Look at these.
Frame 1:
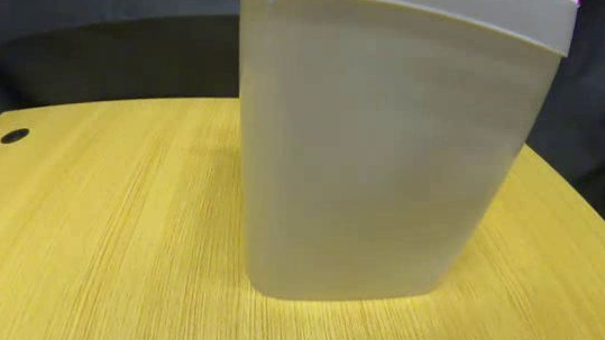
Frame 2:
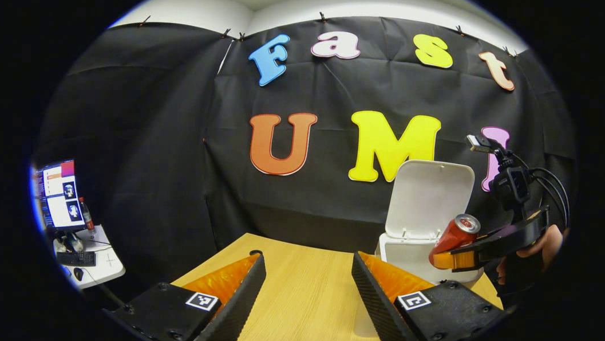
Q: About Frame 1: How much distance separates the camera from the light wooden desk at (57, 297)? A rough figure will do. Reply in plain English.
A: Judging by eye, the light wooden desk at (57, 297) is 229 millimeters from the camera.
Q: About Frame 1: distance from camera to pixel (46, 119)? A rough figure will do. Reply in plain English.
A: Pixel (46, 119) is at a depth of 524 millimeters.
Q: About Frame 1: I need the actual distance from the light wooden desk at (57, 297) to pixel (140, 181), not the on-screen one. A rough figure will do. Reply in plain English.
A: Measured in 3D, the distance from the light wooden desk at (57, 297) to pixel (140, 181) is 183 millimeters.
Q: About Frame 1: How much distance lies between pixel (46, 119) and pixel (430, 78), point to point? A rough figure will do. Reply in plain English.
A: The Euclidean distance from pixel (46, 119) to pixel (430, 78) measures 631 millimeters.
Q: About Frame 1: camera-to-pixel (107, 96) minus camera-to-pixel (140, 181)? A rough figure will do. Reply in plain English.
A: Behind pixel (140, 181), at a greater camera distance, sits pixel (107, 96), by 213 millimeters.
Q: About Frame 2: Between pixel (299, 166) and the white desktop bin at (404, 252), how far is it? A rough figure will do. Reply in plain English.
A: The white desktop bin at (404, 252) and pixel (299, 166) sit about 510 millimeters from each other.
